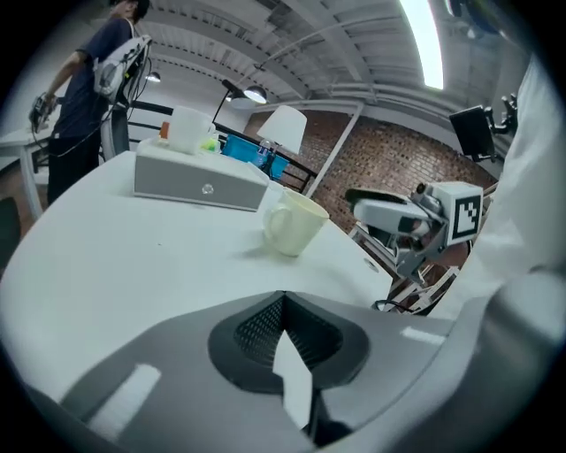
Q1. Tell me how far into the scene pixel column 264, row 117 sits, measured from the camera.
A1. 395.9 cm

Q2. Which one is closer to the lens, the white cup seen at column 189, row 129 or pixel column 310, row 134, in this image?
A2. the white cup seen at column 189, row 129

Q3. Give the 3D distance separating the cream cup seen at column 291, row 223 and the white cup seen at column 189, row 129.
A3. 23.8 cm

